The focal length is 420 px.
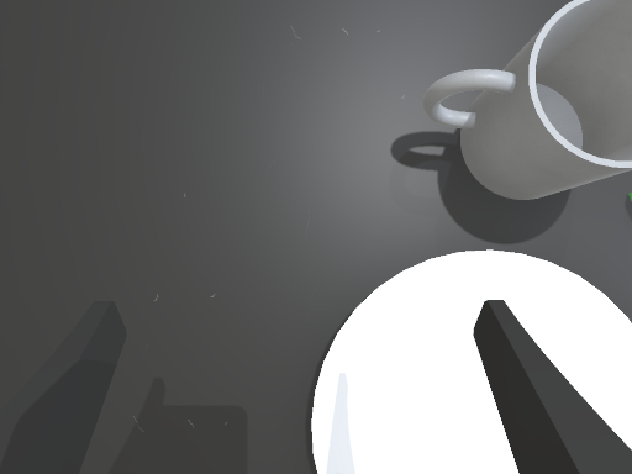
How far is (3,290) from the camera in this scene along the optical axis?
281mm

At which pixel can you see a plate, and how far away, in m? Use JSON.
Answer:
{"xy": [432, 373], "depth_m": 0.269}

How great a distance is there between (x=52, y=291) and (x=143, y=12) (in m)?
0.200

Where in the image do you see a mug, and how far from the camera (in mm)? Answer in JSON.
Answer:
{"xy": [568, 95], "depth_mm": 275}

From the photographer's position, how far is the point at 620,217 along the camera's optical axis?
27.7 centimetres

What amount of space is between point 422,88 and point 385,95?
0.026 meters

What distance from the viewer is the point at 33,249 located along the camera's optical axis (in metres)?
0.282

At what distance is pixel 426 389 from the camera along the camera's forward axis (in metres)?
0.268

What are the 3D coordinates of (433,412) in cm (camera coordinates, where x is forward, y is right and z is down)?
(26.7, 7.5, 11.2)

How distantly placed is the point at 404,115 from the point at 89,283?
0.239 metres

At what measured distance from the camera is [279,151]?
28.4 cm

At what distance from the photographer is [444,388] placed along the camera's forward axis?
0.880 ft

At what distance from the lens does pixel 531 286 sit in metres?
0.261

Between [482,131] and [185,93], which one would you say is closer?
[482,131]

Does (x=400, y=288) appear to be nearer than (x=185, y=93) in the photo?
Yes

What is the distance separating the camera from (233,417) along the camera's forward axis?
27.3 cm

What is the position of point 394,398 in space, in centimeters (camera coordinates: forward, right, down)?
(26.8, 5.0, 10.3)

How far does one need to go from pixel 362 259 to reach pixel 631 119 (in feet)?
0.562
